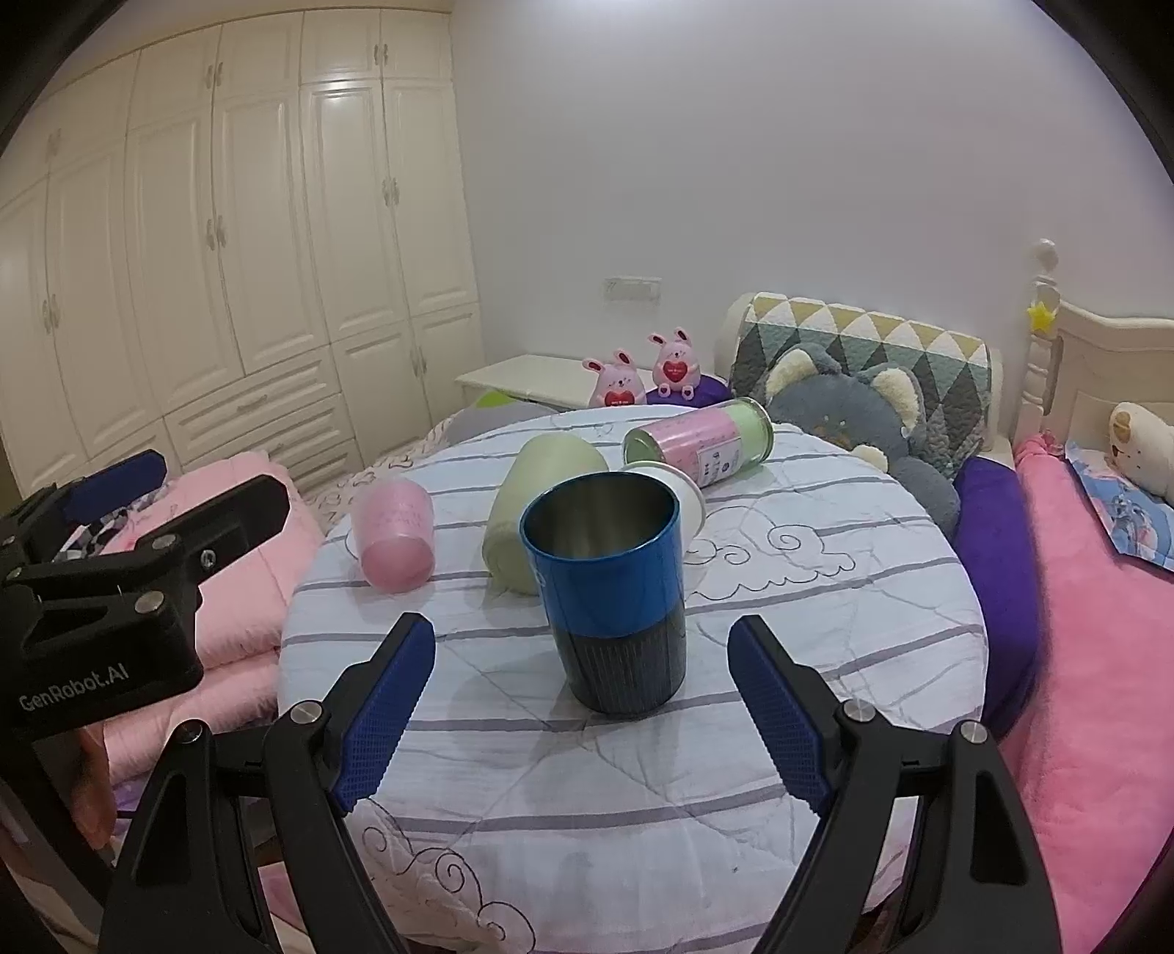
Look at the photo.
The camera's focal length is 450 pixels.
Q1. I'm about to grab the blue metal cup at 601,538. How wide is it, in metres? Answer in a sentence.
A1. The real-world width of the blue metal cup at 601,538 is close to 0.059 metres.

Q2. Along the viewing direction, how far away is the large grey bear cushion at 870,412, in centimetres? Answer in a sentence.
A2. From the lens, the large grey bear cushion at 870,412 is about 75.5 centimetres away.

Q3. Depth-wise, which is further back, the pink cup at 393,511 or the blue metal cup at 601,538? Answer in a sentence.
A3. Of the two, the pink cup at 393,511 and the blue metal cup at 601,538, the farther is the pink cup.

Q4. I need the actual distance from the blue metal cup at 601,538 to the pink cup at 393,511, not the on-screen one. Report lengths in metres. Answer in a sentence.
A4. From the blue metal cup at 601,538 to the pink cup at 393,511 it is 0.167 metres.

